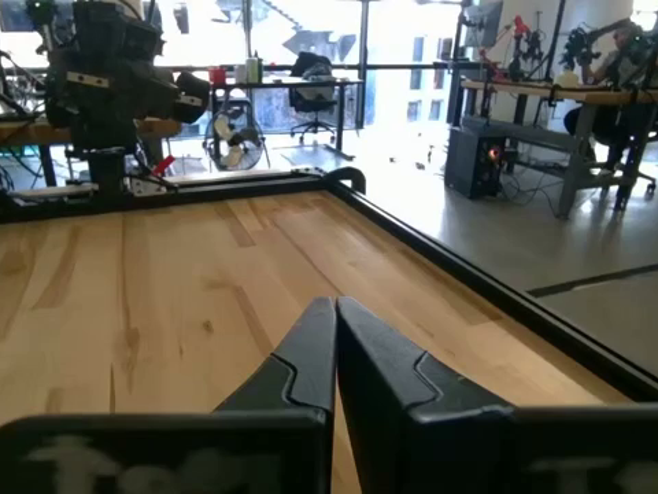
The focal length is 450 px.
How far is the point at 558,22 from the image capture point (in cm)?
351.6

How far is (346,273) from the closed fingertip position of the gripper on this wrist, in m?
0.408

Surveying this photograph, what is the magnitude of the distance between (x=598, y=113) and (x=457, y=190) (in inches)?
42.29

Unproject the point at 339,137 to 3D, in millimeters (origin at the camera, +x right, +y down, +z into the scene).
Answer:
(101, -1154, 4737)

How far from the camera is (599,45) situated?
345.0cm

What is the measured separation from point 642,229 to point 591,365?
3.204m

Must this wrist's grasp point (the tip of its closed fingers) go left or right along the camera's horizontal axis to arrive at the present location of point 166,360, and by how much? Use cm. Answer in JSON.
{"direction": "left", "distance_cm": 13.8}

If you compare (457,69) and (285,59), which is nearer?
(457,69)

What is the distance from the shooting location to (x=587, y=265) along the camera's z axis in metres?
2.500

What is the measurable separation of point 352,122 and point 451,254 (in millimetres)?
4594

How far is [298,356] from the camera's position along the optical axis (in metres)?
0.074

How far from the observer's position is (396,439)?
0.210 ft

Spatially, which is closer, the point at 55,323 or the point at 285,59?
the point at 55,323

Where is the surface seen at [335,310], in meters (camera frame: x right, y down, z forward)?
(0.001, 0.013, 0.095)

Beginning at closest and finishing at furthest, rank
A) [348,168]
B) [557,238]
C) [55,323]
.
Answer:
[55,323] < [348,168] < [557,238]

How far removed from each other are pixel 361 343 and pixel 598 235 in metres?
3.295

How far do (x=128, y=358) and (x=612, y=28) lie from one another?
12.780 feet

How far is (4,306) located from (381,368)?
48.6 centimetres

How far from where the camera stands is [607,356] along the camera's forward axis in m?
0.368

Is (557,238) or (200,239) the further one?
(557,238)

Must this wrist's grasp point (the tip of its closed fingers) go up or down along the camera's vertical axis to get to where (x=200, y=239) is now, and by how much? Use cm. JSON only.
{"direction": "up", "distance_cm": 2.8}

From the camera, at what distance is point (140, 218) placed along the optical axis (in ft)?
2.158

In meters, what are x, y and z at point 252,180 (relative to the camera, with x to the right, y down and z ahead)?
(-0.140, -0.122, 0.810)

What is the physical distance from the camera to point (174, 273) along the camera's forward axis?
19.75 inches

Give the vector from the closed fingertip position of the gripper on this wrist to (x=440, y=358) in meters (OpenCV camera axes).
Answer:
(0.090, 0.076, 0.271)

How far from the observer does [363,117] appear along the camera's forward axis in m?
4.849

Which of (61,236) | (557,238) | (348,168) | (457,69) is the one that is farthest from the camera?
(457,69)
